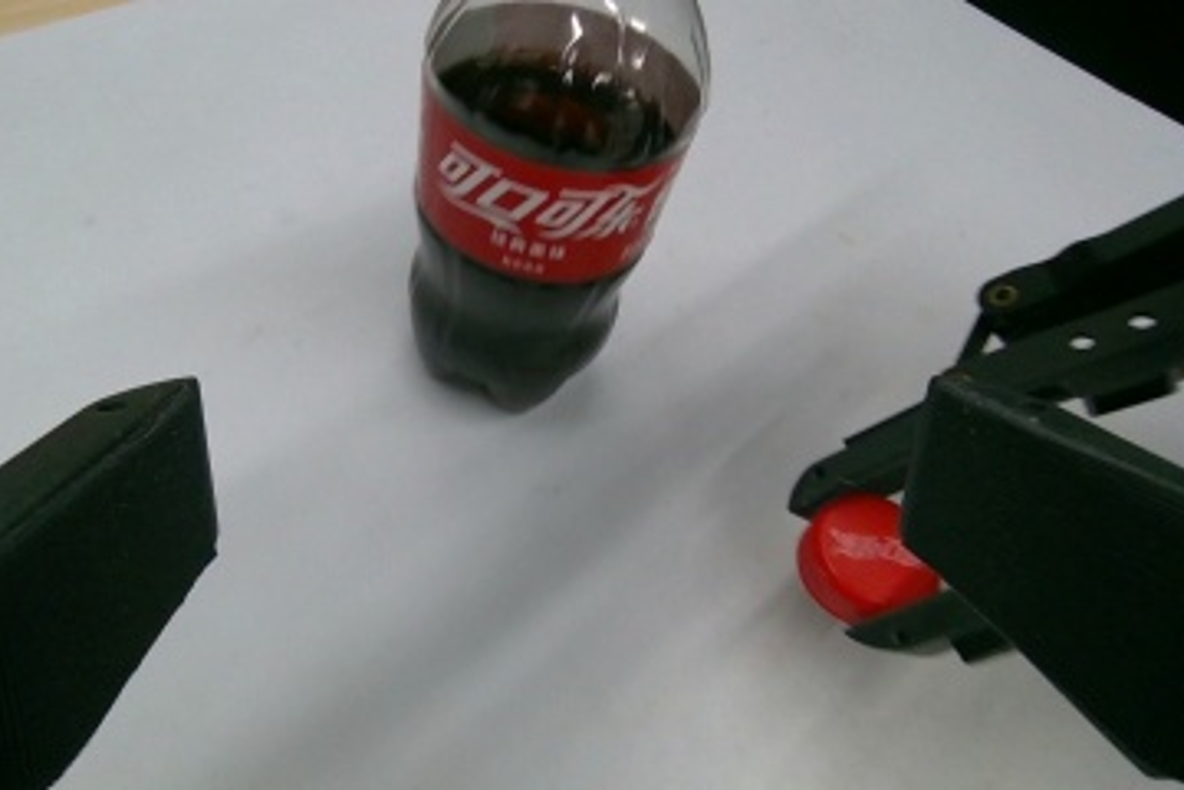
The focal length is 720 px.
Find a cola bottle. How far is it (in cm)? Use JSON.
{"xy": [564, 83], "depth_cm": 13.6}
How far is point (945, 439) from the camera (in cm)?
8.8
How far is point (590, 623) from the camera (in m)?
0.19
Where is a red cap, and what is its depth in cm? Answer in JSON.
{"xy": [866, 577], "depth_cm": 16.3}
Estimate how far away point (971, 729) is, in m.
0.19
